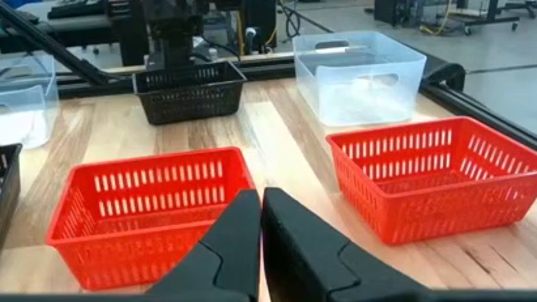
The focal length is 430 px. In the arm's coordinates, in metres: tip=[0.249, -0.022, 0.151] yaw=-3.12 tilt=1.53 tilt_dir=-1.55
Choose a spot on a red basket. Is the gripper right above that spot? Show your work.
Red basket: at (413, 196)
Spot straight below the gripper: below the image
Offset right in the image ≈ 0.124 m
Offset up in the image ≈ 0.177 m
Image right, in the arm's axes = (cos(yaw), sin(yaw)) = (cos(-3.12), sin(-3.12)) = (-1.000, -0.022)
Image up, in the arm's axes = (-sin(yaw), cos(yaw)) = (0.022, -1.000)
Move = offset right × image right + offset up × image up = 0.124 × (-1.000, -0.022) + 0.177 × (0.022, -1.000) = (-0.120, -0.180) m
New position = tip + move = (0.249, -0.022) + (-0.120, -0.180) = (0.129, -0.202) m
Distance to move = √((-0.120)² + (-0.180)²) = 0.216 m
Lined up (within 0.02 m)? 0.216 ≥ 0.02, so no
